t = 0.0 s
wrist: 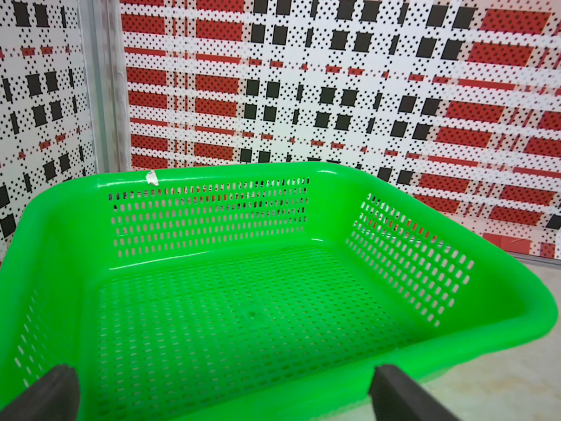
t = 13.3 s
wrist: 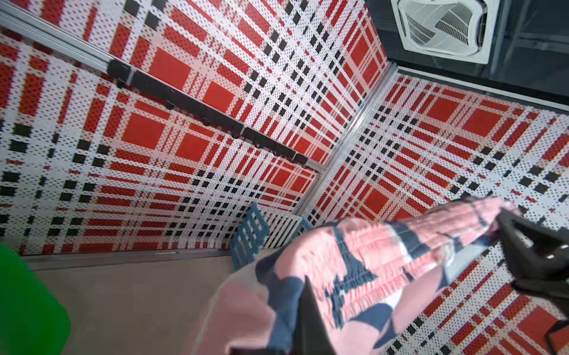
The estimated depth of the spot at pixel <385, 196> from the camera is 75.1 centimetres.
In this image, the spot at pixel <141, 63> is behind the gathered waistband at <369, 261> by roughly 27.7 centimetres.
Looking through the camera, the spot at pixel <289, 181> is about 86.6 centimetres away.
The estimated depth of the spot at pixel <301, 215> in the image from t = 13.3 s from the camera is 97.8 centimetres.
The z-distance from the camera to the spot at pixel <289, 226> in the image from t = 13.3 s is 95.2 centimetres.
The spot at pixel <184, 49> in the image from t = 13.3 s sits 42.5 centimetres from the camera.
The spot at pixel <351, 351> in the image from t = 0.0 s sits 29.8 centimetres from the camera.
